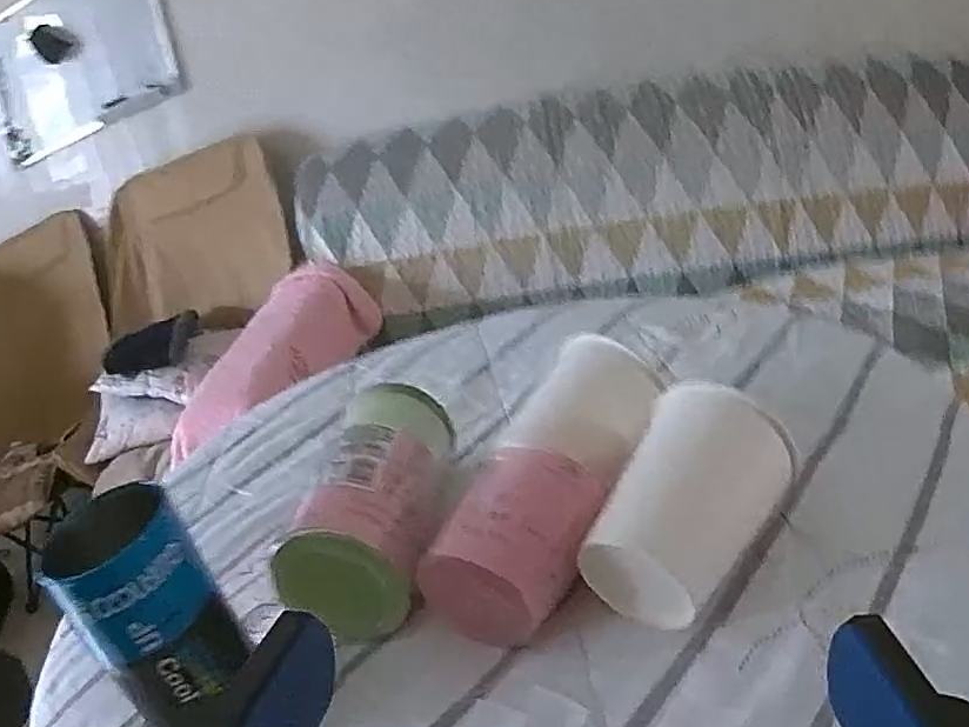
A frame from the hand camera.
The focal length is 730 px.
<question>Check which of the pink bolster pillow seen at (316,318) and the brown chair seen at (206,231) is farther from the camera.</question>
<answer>The brown chair</answer>
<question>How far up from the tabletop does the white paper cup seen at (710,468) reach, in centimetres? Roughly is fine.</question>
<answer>6 cm</answer>
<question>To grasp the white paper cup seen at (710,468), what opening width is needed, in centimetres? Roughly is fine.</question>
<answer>6 cm</answer>
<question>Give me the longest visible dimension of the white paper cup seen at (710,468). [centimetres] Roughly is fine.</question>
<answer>10 cm</answer>
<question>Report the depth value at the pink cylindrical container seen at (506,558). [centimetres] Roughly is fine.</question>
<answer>28 cm</answer>
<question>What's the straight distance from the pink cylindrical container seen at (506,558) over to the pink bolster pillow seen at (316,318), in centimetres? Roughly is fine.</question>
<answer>109 cm</answer>
